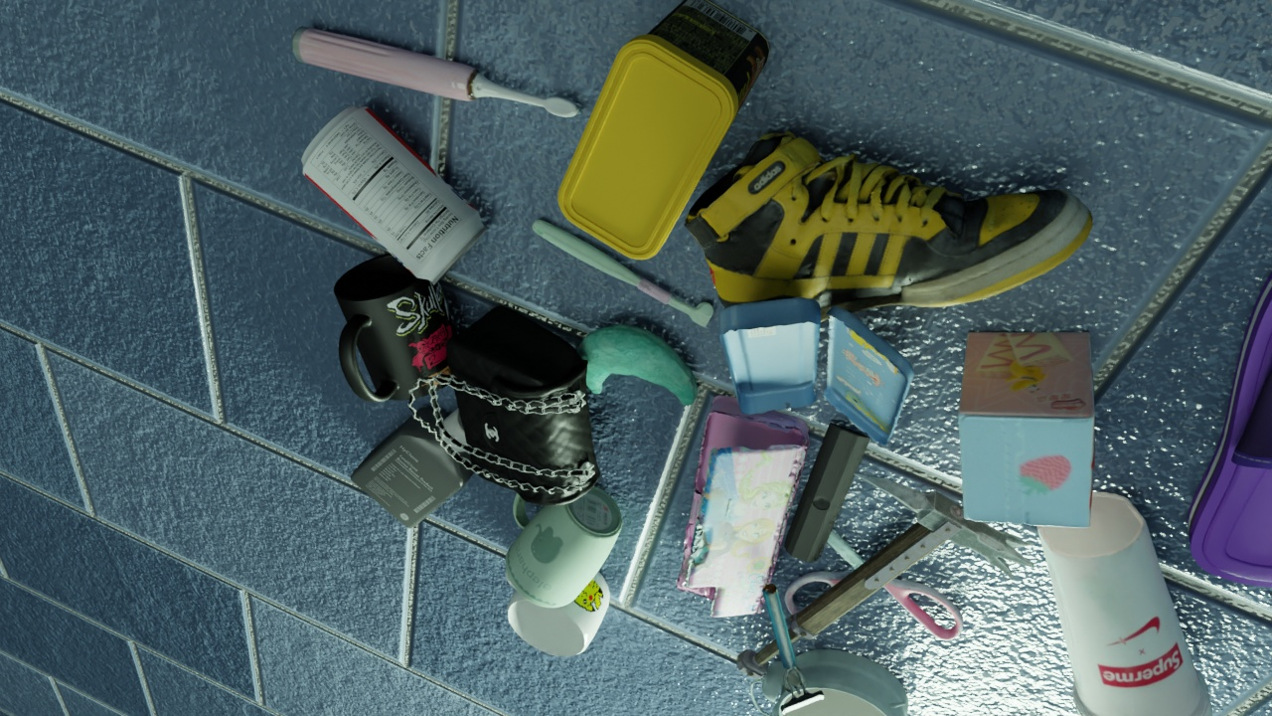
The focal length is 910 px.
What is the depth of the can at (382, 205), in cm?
69.7
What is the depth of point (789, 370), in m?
0.587
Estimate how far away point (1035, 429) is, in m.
0.563
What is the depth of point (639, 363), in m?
0.724
